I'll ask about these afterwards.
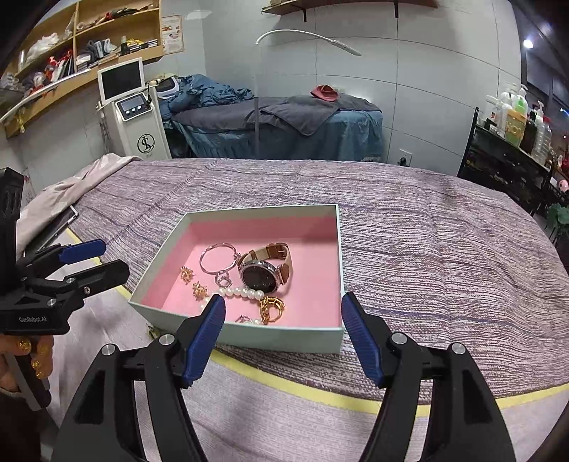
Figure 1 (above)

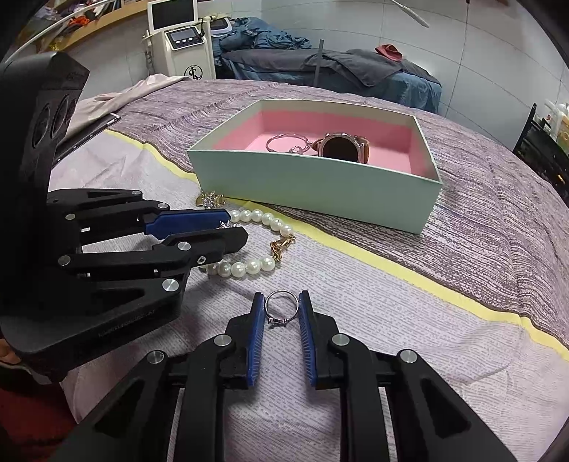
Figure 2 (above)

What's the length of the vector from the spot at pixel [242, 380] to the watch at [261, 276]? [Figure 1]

9.8 cm

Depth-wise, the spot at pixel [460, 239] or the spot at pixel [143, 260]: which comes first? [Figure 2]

The spot at pixel [143, 260]

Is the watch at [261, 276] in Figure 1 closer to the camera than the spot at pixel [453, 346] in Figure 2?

No

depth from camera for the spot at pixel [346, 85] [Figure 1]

111.8 cm

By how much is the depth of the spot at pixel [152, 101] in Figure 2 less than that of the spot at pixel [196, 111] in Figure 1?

90.7 cm

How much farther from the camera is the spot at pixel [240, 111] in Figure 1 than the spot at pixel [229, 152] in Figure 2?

87.4 cm

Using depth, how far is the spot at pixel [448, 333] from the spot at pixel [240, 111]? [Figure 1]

125.3 cm

